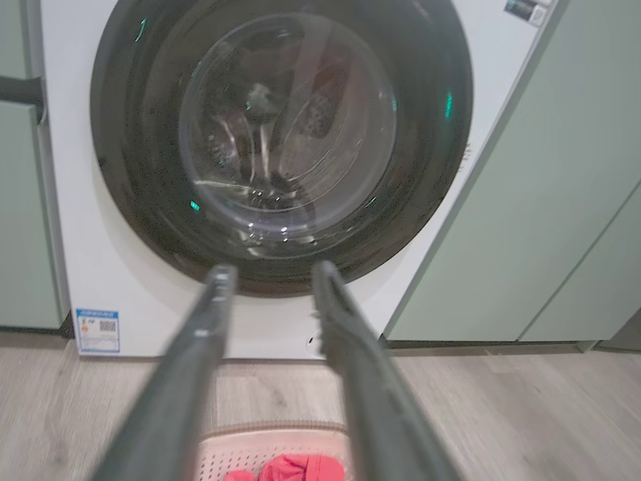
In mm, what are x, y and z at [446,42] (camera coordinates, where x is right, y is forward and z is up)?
(153, 407, 242)

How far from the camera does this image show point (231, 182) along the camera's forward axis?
48.1 centimetres

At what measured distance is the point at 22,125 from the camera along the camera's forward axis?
1.137 feet

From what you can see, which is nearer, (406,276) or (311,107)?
(311,107)

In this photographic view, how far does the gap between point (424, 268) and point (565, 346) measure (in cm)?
82.3

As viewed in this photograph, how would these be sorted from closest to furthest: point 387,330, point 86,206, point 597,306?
1. point 86,206
2. point 387,330
3. point 597,306

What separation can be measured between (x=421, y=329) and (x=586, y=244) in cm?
42.3

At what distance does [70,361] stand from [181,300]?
0.903ft

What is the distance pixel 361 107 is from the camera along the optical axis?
467 millimetres

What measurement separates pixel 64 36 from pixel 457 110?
1.582 ft

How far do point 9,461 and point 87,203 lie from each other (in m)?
0.409

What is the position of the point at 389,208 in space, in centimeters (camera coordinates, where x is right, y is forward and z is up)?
(10.6, 52.5, 5.0)

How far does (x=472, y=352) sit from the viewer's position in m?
0.997

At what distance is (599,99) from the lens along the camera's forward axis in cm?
57.8

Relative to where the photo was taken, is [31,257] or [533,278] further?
[533,278]

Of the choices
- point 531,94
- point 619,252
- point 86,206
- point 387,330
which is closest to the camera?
point 86,206

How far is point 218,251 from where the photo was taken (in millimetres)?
486

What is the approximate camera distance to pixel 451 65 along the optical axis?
1.388 feet

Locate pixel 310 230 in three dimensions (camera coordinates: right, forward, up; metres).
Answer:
(-0.016, 0.536, 0.017)

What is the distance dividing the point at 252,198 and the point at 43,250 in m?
0.326

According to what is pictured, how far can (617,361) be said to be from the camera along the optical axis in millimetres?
1179

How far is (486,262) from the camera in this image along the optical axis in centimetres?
72.7
